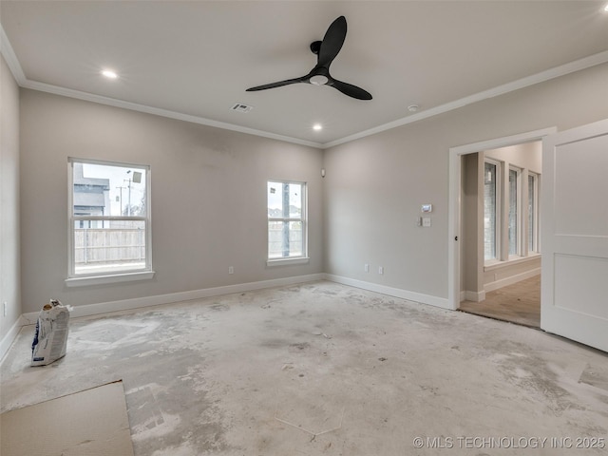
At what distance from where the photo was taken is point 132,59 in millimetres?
2832

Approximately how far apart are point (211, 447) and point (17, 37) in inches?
142

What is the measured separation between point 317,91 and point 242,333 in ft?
9.72

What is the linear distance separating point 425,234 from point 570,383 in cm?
237

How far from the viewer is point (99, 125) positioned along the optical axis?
3.73 m

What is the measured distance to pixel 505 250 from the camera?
17.3ft

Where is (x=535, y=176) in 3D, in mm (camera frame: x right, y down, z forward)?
(5122, -1146, 6328)

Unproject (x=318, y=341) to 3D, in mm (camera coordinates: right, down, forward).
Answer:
(150, 1157, 2912)

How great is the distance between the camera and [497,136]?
3469 mm

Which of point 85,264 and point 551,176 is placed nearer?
point 551,176

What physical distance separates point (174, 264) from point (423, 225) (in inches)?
149

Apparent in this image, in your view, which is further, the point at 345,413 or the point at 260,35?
the point at 260,35

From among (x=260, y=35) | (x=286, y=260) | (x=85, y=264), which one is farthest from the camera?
(x=286, y=260)

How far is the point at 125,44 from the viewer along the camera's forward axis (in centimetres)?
259

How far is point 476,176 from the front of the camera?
4.37 metres

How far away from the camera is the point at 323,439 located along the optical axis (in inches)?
63.1

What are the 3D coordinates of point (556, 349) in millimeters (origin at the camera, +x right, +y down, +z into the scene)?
(2399, 1152, 2719)

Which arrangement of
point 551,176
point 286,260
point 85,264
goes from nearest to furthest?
point 551,176
point 85,264
point 286,260

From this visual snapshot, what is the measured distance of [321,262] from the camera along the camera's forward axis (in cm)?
602

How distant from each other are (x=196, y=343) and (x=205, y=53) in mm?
2833

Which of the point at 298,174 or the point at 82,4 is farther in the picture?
the point at 298,174

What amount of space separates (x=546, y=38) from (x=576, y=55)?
556mm

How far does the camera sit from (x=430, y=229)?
4.17 m
